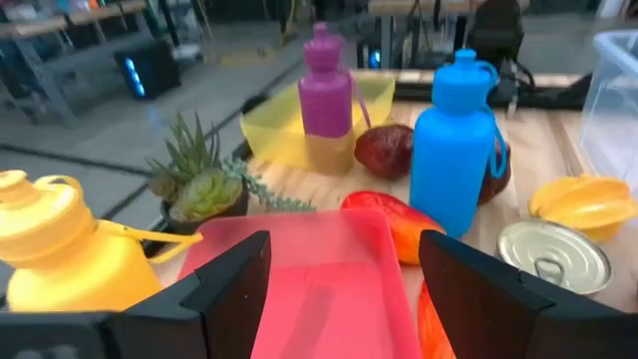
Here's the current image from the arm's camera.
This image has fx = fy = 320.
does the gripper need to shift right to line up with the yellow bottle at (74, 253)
no

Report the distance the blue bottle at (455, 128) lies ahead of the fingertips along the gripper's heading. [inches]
Looks like 7.5 in.

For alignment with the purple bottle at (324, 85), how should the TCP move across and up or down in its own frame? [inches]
Move 0.3 in left and 1.2 in up.

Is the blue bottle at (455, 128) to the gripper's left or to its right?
Pretty sure it's right.

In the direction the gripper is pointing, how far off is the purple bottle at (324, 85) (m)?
Close to 0.338 m.

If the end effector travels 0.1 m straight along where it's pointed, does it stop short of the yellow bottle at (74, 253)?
no

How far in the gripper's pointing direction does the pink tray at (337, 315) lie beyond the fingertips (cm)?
Approximately 14.4 cm.

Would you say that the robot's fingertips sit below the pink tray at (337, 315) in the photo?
No.

